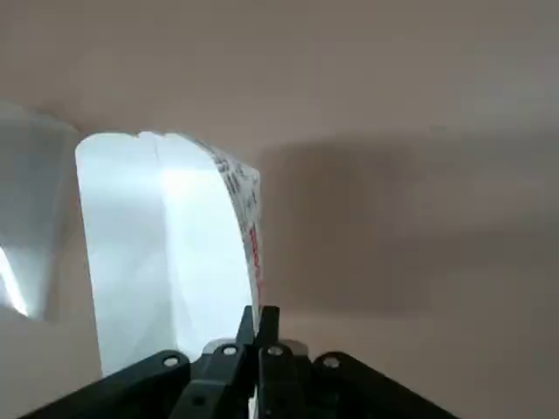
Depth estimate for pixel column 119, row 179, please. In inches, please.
Approximately 7.1in.
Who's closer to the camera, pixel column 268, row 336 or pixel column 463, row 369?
Pixel column 268, row 336.
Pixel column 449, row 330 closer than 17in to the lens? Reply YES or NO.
YES.
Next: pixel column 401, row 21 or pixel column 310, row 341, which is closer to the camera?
Pixel column 401, row 21.
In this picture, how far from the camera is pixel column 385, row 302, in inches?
Approximately 11.9in.
